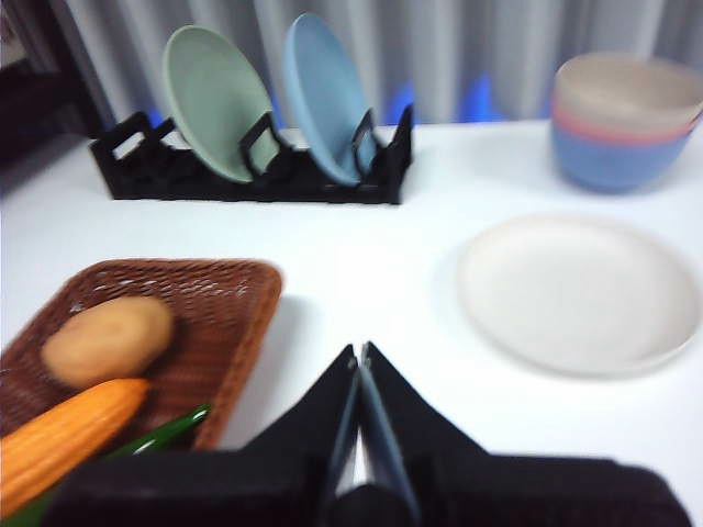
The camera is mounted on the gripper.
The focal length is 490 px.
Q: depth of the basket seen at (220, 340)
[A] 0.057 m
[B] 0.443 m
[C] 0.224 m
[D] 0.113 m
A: B
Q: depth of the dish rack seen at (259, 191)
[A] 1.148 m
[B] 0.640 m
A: B
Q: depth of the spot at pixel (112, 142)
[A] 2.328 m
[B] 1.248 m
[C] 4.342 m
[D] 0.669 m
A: D
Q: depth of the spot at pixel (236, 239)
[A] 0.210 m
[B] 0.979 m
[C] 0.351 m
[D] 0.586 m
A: D
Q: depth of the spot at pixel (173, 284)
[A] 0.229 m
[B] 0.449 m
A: B
